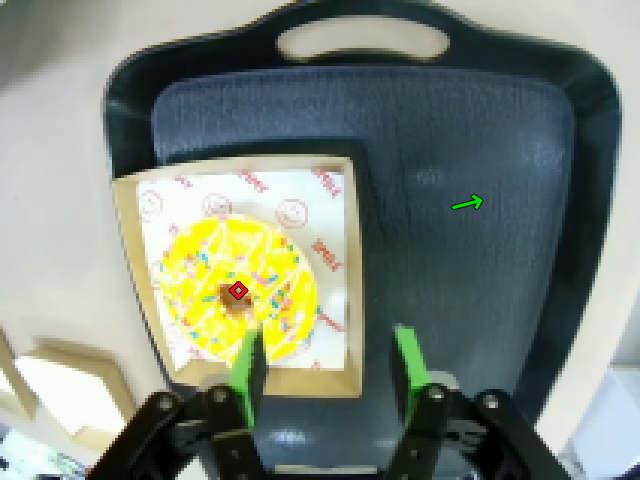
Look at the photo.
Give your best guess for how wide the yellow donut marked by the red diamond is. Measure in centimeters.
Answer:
About 8.8cm.
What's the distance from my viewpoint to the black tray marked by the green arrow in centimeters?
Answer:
The camera is 19.1cm from the black tray marked by the green arrow.
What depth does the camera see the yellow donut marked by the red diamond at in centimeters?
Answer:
The depth is 19.0cm.
